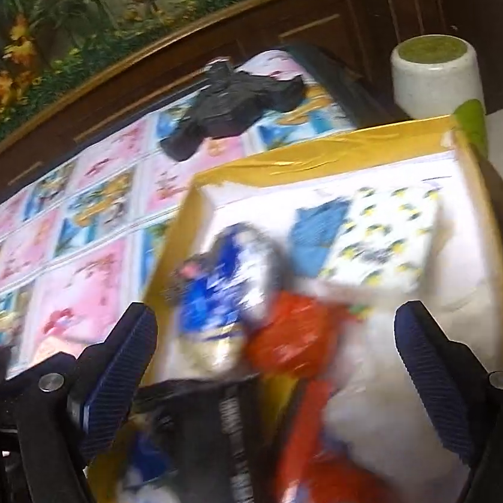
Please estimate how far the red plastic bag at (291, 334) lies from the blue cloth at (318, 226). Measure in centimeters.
9.2 cm
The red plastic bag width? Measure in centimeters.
4.4 cm
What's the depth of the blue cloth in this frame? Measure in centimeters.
26.9 cm
